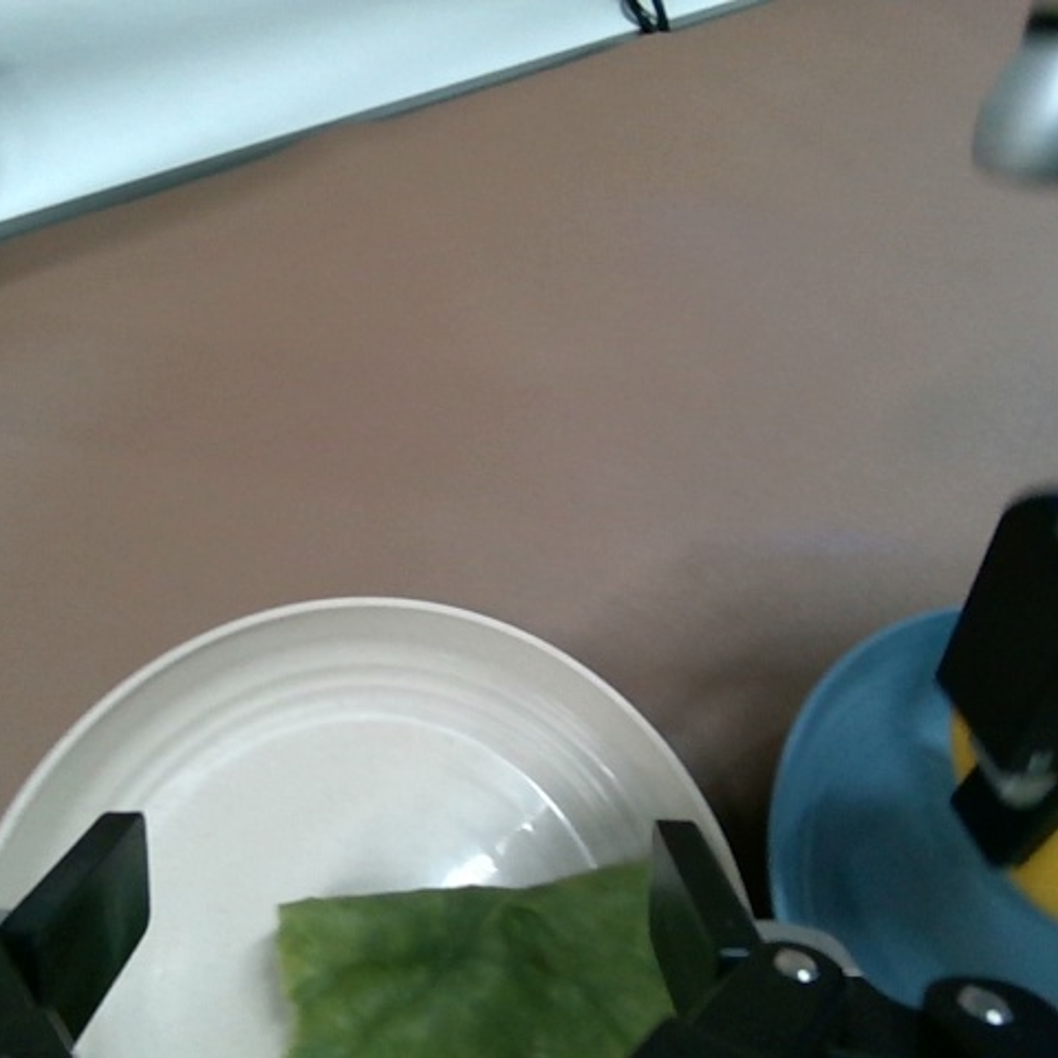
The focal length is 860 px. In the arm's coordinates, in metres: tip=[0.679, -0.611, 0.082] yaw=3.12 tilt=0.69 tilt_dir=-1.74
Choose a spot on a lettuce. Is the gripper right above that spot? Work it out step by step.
Lettuce: pixel (470, 973)
Where the gripper would land: (387, 916)
Error right in the image: about 0.020 m
Error up in the image: about -0.013 m
Image right, in the arm's axes = (cos(yaw), sin(yaw)) = (cos(3.12), sin(3.12)) = (-1.000, 0.022)
Image up, in the arm's axes = (-sin(yaw), cos(yaw)) = (-0.022, -1.000)
Move = error right * image right + error up * image up = 0.020 * (-1.000, 0.022) + (-0.013) * (-0.022, -1.000) = (-0.020, 0.013) m
New position = tip + move = (0.679, -0.611) + (-0.020, 0.013) = (0.659, -0.598) m
Distance to move = sqrt((-0.020)^2 + 0.013^2) = 0.024 m
Lined up (within 0.02 m)? 0.024 >= 0.02, so no
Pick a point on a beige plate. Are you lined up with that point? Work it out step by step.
Beige plate: pixel (296, 706)
Where the gripper would land: (387, 916)
Error right in the image: about -0.028 m
Error up in the image: about 0.061 m
Image right, in the arm's axes = (cos(yaw), sin(yaw)) = (cos(3.12), sin(3.12)) = (-1.000, 0.022)
Image up, in the arm's axes = (-sin(yaw), cos(yaw)) = (-0.022, -1.000)
Move = error right * image right + error up * image up = -0.028 * (-1.000, 0.022) + 0.061 * (-0.022, -1.000) = (0.027, -0.062) m
New position = tip + move = (0.679, -0.611) + (0.027, -0.062) = (0.706, -0.673) m
Distance to move = sqrt(0.027^2 + (-0.062)^2) = 0.068 m
Lined up (within 0.02 m)? 0.068 >= 0.02, so no
